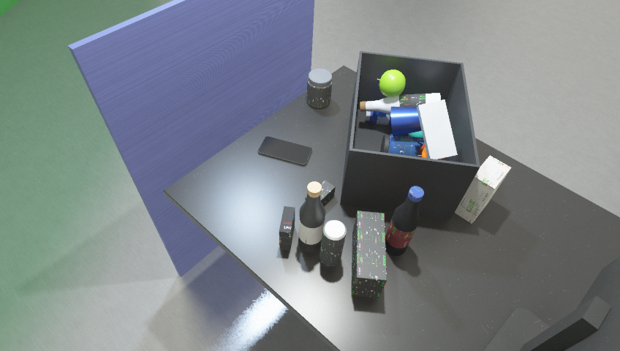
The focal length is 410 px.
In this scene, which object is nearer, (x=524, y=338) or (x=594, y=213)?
(x=524, y=338)

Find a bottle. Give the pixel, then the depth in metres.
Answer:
(377,118), 1.286 metres

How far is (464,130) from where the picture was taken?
1.054 meters

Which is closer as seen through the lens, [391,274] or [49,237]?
[391,274]

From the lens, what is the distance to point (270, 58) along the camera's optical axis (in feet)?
4.689

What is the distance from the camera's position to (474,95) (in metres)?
2.653

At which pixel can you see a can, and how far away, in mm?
(332, 242), 903 mm

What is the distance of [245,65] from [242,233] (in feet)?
1.965

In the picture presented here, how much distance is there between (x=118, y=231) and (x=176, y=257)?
1.430 ft

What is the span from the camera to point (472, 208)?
1.057 meters

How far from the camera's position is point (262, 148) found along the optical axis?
1223mm

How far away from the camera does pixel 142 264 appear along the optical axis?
181.7 centimetres

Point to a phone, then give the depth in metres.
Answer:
[285,151], 1.219 metres

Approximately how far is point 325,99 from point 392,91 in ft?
0.826

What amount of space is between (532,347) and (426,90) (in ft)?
2.502

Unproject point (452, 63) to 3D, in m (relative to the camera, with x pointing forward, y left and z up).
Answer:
(1.176, -0.413, 0.323)

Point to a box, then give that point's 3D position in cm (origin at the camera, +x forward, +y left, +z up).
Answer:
(482,189), at (99.7, -42.2, -3.3)

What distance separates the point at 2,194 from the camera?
6.634ft

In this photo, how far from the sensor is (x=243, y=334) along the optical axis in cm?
164.4

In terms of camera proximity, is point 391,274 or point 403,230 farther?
point 391,274

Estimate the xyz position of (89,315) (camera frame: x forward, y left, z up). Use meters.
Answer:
(1.666, 0.904, -0.574)
